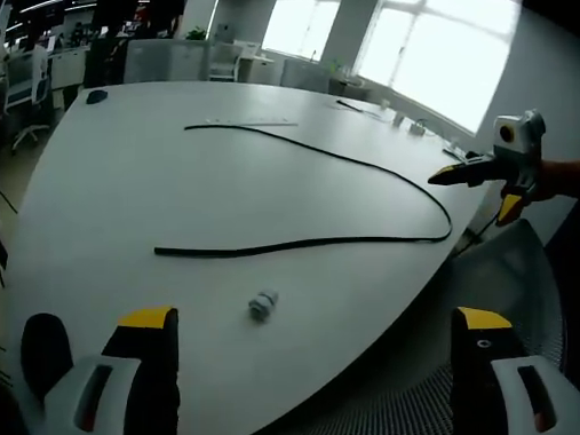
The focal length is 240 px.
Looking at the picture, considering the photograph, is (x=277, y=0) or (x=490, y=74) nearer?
(x=490, y=74)

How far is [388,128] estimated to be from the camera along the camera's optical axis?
1158 mm

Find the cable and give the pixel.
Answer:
(300, 244)

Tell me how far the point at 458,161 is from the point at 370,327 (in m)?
1.334

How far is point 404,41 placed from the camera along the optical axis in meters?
2.062

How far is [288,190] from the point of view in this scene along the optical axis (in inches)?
16.71

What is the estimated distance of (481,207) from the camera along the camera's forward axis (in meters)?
1.886

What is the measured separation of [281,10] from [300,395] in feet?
17.204

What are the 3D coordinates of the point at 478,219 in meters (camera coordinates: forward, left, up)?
(1.919, -1.906, -0.046)

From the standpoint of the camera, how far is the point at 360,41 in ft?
8.095

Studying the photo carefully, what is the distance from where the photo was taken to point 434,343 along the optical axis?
0.211 metres

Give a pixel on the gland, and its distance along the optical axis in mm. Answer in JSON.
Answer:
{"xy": [262, 302], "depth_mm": 228}

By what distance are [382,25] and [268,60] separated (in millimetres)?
1770

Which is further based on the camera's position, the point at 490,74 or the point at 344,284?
the point at 490,74

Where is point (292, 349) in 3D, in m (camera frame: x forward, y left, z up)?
(0.209, 0.000, -0.127)

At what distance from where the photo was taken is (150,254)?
0.808ft

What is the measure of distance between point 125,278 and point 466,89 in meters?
2.816

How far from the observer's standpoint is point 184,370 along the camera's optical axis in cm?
16.5

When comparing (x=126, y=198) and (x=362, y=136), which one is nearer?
(x=126, y=198)
